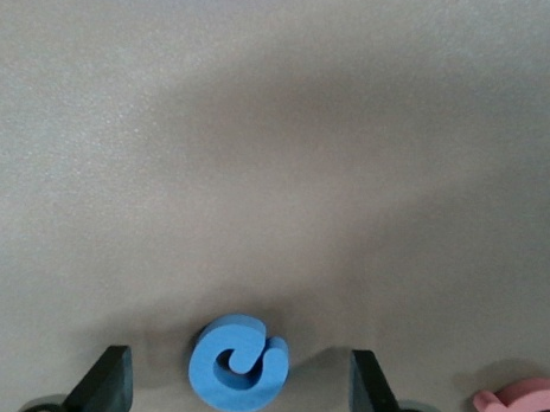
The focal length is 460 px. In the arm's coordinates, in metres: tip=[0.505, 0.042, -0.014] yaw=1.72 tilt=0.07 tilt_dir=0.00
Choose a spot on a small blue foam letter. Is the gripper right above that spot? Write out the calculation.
Small blue foam letter: pixel (240, 364)
Going straight down, the gripper lands at: (240, 378)
Error right in the picture ≈ 0.001 m
Error up in the picture ≈ 0.013 m
Picture right, in the arm's axes = (cos(yaw), sin(yaw)) = (cos(1.72), sin(1.72)) = (-0.149, 0.989)
Picture up, in the arm's axes = (-sin(yaw), cos(yaw)) = (-0.989, -0.149)
Move = error right × picture right + error up × picture up = 0.001 × (-0.149, 0.989) + 0.013 × (-0.989, -0.149) = (-0.013, -0.001) m
New position = tip + move = (0.505, 0.042) + (-0.013, -0.001) = (0.492, 0.041) m
Length of the move = √((-0.013)² + (-0.001)²) = 0.013 m
Lined up (within 0.02 m)? 0.013 < 0.02, so yes
